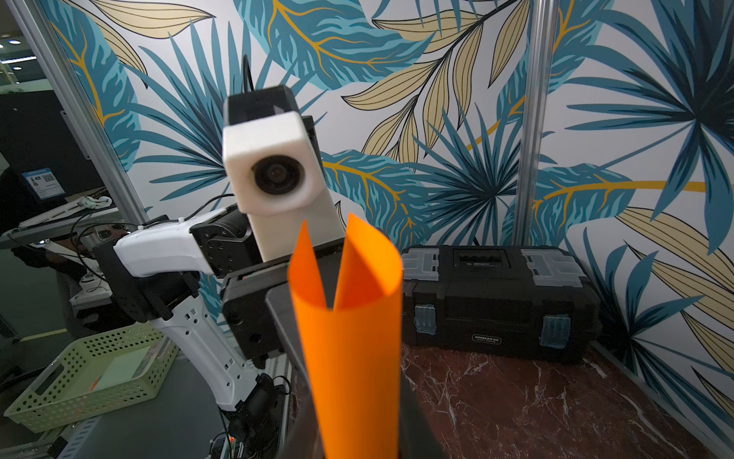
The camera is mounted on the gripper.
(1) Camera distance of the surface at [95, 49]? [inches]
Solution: 19.8
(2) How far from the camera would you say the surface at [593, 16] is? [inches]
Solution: 19.5
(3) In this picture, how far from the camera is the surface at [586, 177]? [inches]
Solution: 22.5
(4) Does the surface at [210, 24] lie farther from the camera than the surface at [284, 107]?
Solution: yes
